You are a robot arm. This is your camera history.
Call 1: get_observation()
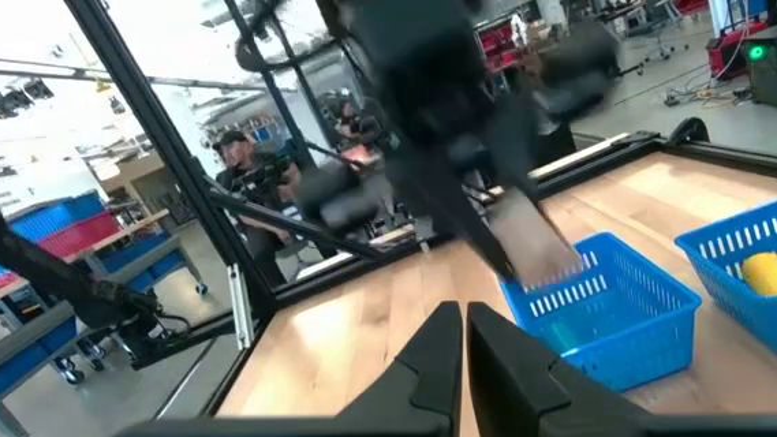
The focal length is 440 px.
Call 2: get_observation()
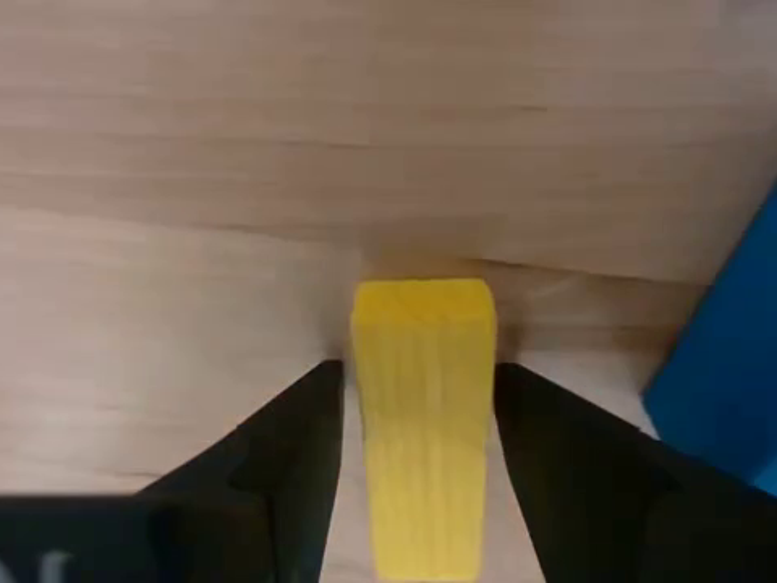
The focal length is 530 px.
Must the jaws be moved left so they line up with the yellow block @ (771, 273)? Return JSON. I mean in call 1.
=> {"estimate": false}
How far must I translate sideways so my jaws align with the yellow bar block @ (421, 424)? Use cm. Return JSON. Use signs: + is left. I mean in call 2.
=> {"left_cm": 0.3}
